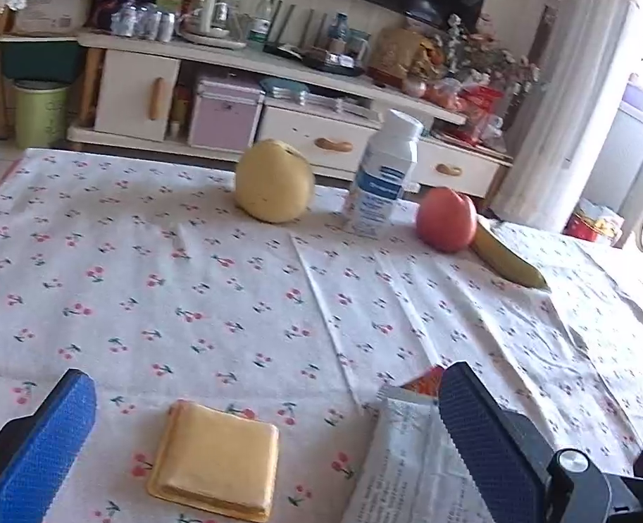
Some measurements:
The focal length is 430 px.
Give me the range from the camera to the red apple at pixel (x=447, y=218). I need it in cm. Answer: 48.0cm
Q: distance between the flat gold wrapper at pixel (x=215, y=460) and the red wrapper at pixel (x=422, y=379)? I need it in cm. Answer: 15.0cm
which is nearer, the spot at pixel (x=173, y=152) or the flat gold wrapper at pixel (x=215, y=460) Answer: The flat gold wrapper at pixel (x=215, y=460)
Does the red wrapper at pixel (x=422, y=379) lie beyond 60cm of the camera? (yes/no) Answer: No
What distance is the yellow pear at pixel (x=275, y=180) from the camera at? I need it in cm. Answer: 39.8cm
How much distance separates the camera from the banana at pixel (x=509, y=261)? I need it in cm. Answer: 49.4cm
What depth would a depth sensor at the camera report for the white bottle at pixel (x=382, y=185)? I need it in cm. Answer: 43.9cm
